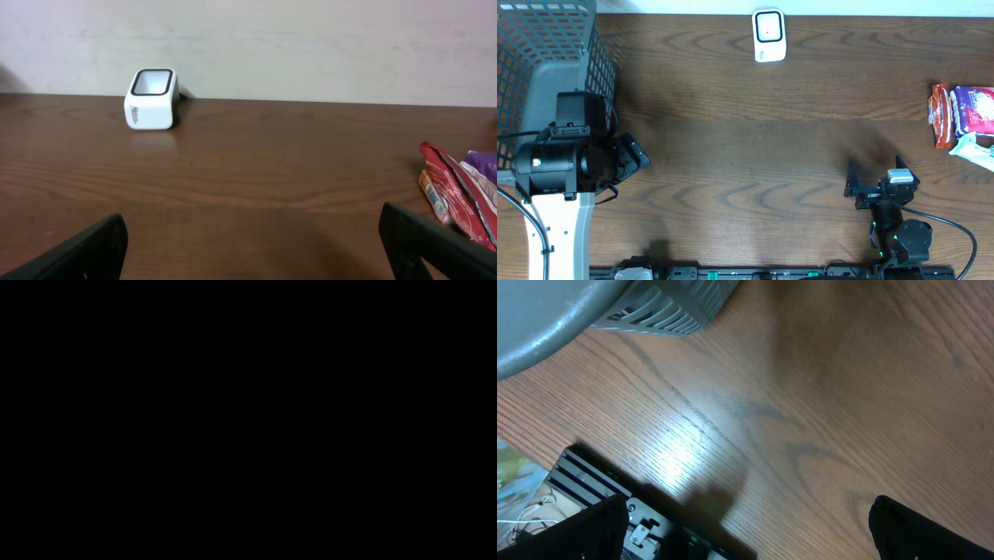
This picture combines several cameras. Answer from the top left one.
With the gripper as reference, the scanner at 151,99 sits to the left.
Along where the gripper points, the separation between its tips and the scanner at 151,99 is 14.6 inches.
